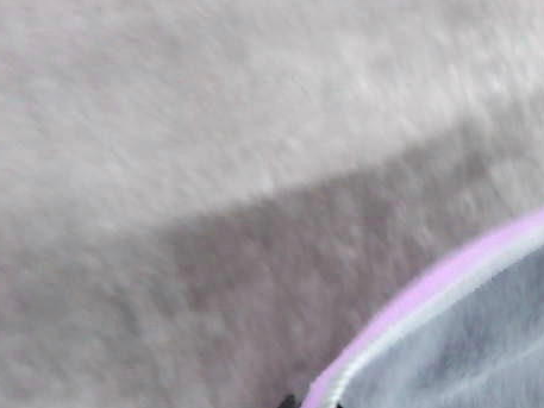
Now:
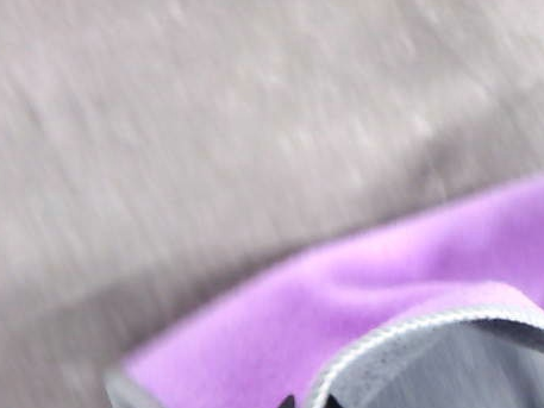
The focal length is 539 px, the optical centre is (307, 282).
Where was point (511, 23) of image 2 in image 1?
out of view
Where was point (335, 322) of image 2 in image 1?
out of view
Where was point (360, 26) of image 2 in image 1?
[432, 189]
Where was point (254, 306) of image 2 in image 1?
out of view
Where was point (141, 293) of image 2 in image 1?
out of view
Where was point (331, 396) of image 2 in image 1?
on the gripper
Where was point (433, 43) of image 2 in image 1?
[496, 201]
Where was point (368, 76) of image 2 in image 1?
[436, 243]
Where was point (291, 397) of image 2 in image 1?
on the gripper
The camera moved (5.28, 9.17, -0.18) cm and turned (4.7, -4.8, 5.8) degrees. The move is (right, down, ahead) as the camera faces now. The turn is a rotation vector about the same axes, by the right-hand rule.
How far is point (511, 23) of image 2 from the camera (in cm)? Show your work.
Match in image 1: out of view, so can't triangulate
Depth ≈ 30.4 cm
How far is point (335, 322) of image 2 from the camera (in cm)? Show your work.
Match in image 1: out of view, so can't triangulate
Depth ≈ 20.2 cm
